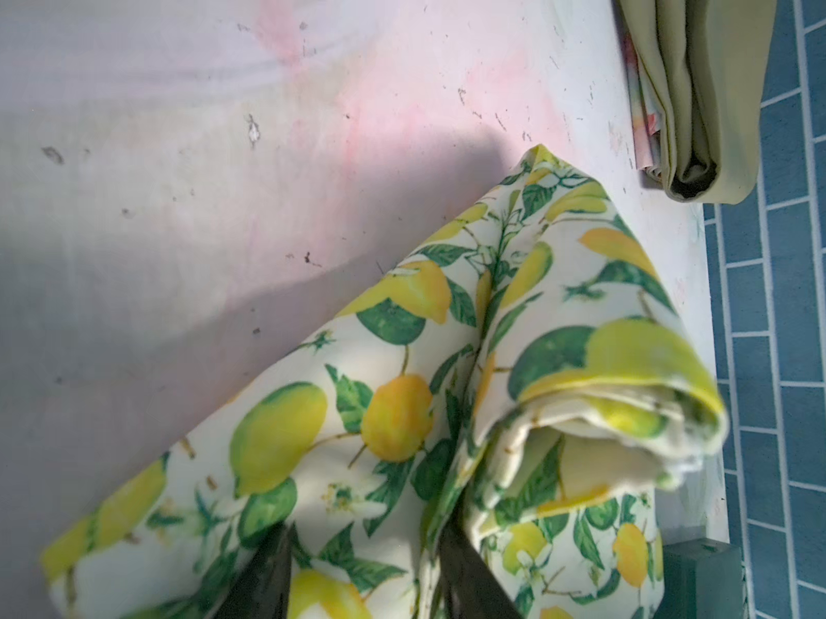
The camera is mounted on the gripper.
Query: I need to point straight at the olive green skirt seen at (x=694, y=80). How much left/right, how much up/down? [inches] Reply in plain English.
Result: The offset is 10.6 inches to the right and 5.3 inches up.
Query: How far is the dark green block seen at (x=699, y=579) beyond where the jaws currently end, along the gripper axis? [inches] Reply in plain English.
Result: 3.9 inches.
Query: Along the gripper's pointing direction, how far is the fingertip plane from the olive green skirt seen at (x=694, y=80)? [inches] Reply in plain English.
Result: 10.7 inches.
Query: Report the horizontal and vertical correction that brings the gripper in line with the dark green block seen at (x=699, y=579). [inches] Reply in plain English.
Result: Shift it 10.6 inches to the right and 7.7 inches down.
